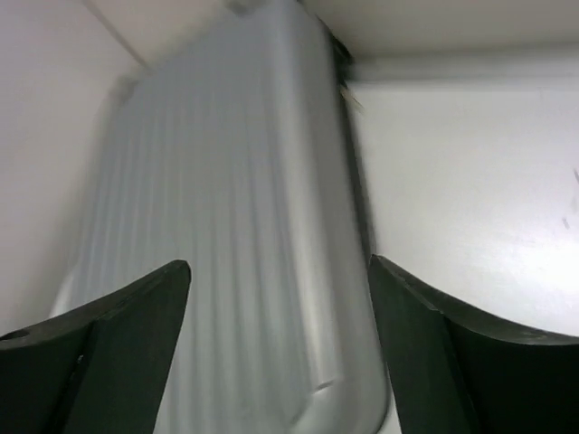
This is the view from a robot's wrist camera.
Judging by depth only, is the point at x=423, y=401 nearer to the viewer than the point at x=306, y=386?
Yes.

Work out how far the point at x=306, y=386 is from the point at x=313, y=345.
The direct distance between the point at x=306, y=386 and the point at x=313, y=345 works out to 0.025m.

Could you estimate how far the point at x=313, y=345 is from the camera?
In camera coordinates, the point at x=313, y=345 has a depth of 0.230m.

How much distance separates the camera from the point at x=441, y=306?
In camera coordinates, the point at x=441, y=306 has a depth of 0.089m.

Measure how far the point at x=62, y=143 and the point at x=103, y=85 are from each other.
The real-world distance between the point at x=62, y=143 and the point at x=103, y=85 is approximately 0.153m.

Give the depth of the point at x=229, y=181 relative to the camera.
From the lens, the point at x=229, y=181 is about 0.317m away.

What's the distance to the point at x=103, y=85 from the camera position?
Measured from the camera, the point at x=103, y=85 is 0.759m away.

